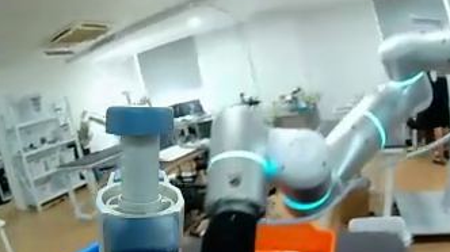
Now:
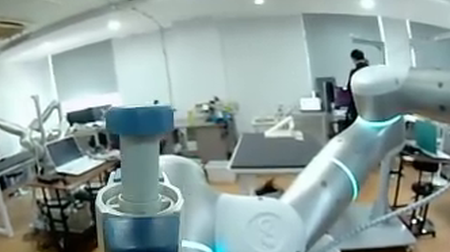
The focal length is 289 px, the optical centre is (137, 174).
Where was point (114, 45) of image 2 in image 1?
[196, 41]
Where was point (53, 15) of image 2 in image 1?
[134, 15]
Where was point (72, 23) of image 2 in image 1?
[154, 22]
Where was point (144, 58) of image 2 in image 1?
[226, 53]
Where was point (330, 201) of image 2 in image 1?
[360, 142]
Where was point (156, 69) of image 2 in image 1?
[239, 63]
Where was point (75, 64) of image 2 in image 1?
[160, 61]
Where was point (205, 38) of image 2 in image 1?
[282, 29]
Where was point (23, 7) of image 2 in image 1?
[104, 10]
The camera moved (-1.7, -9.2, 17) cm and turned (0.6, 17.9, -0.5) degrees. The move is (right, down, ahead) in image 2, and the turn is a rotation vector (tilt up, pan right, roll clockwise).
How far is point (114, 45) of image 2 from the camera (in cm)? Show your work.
Same point in image 1: (196, 41)
Lens distortion: too large to triangulate
Depth: about 536.7 cm
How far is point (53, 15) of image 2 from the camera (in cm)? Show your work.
Same point in image 1: (134, 15)
Lens distortion: too large to triangulate
Depth: about 355.3 cm
